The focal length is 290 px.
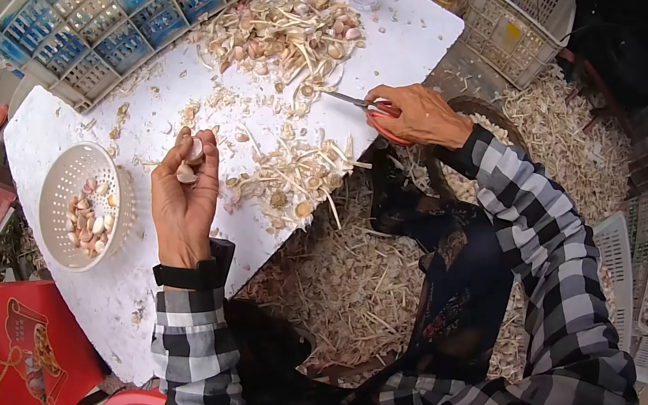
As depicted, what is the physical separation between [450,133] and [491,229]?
0.414ft

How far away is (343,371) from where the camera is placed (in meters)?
0.648

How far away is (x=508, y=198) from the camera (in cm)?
27.9

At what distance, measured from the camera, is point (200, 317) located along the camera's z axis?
24.7cm

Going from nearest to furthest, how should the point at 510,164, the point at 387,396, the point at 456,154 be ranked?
the point at 510,164, the point at 456,154, the point at 387,396

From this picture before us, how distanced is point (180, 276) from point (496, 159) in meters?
0.353

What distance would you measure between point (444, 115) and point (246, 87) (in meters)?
0.315

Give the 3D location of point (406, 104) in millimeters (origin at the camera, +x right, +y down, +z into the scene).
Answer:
(107, -123, 347)

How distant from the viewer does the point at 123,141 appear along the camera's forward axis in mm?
415

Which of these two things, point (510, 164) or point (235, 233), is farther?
point (235, 233)

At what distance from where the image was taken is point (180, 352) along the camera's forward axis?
0.229m

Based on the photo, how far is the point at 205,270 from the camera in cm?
26.4

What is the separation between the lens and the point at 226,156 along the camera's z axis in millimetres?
426

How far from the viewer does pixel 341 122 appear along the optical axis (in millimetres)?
444

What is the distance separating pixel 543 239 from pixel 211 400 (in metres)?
0.384

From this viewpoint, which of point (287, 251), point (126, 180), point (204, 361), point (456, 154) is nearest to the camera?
point (204, 361)

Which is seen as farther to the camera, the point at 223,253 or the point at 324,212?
the point at 324,212

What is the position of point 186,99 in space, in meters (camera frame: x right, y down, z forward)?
(-0.234, -0.175, 0.437)

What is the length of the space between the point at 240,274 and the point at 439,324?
28.5cm

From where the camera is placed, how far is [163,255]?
0.249 meters

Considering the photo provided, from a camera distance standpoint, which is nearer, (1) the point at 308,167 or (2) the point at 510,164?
(2) the point at 510,164

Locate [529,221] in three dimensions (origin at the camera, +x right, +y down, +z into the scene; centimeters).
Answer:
(23.3, 2.6, 26.8)

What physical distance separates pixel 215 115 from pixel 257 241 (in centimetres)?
21.5
